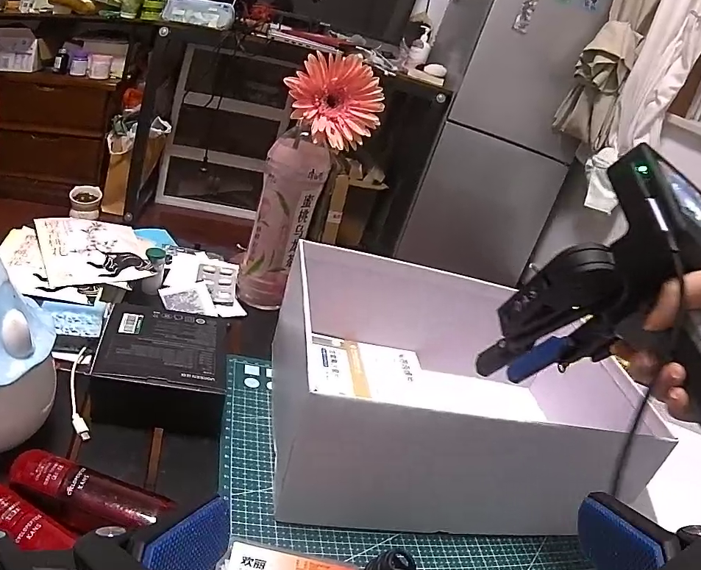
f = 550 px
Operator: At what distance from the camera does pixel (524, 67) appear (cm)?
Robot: 165.1 centimetres
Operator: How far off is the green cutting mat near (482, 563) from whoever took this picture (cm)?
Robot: 34.5 centimetres
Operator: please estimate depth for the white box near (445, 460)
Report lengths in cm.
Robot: 32.3 centimetres
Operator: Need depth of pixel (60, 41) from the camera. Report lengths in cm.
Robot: 166.6 centimetres
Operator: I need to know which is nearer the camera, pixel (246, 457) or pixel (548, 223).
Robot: pixel (246, 457)
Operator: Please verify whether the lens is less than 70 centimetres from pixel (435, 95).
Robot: no
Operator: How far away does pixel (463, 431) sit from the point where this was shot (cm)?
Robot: 31.4 centimetres
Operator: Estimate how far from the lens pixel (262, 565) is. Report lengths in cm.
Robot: 26.9 centimetres
